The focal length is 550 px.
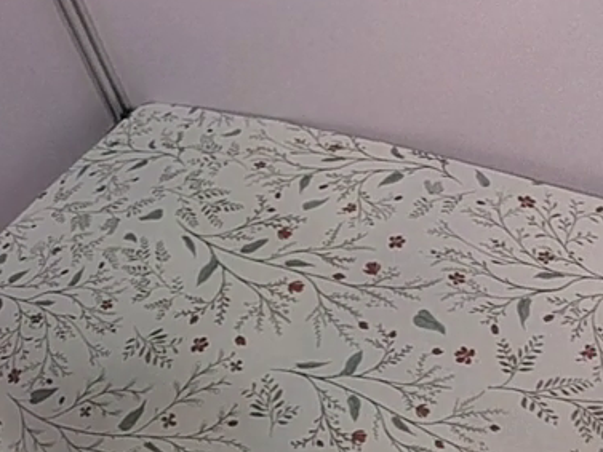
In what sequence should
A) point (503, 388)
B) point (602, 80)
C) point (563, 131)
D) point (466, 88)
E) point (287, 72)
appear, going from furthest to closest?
point (287, 72)
point (466, 88)
point (563, 131)
point (602, 80)
point (503, 388)

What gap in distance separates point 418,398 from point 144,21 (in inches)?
24.03

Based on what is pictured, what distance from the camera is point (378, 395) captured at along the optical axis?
42.0 centimetres

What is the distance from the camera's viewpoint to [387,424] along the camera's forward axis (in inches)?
15.69

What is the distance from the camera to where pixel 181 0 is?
657 millimetres

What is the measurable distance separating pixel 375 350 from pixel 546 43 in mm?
321

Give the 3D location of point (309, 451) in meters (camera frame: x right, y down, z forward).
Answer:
(0.009, 0.172, 0.395)

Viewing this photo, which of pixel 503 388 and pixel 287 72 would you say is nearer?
pixel 503 388

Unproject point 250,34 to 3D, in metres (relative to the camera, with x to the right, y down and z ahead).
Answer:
(-0.059, -0.237, 0.646)

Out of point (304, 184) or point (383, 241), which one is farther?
point (304, 184)

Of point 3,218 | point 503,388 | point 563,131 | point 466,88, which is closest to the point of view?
point 503,388

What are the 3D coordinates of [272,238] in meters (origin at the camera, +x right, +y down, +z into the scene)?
(-0.030, 0.013, 0.568)

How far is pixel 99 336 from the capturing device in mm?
515

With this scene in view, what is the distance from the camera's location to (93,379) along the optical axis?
0.477 m

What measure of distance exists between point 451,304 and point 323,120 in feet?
1.034

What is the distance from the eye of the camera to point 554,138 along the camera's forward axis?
52.3 cm

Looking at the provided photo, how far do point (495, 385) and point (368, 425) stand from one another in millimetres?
106

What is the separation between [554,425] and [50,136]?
30.48 inches

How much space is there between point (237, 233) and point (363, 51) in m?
0.244

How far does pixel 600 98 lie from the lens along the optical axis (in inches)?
18.23

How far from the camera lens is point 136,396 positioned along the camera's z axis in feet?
1.497

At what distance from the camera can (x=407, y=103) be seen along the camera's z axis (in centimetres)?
59.8

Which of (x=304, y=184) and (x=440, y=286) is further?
(x=304, y=184)
